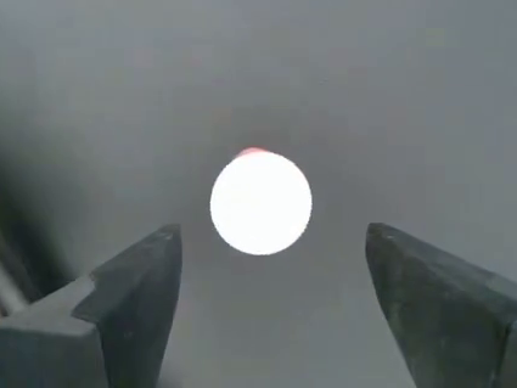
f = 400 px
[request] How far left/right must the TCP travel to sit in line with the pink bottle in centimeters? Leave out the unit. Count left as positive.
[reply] +0.3
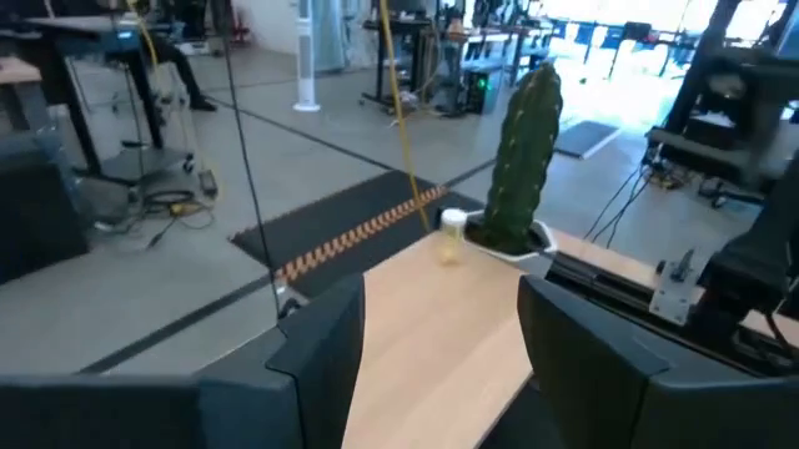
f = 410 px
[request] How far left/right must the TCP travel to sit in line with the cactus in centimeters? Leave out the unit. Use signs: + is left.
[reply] -13.0
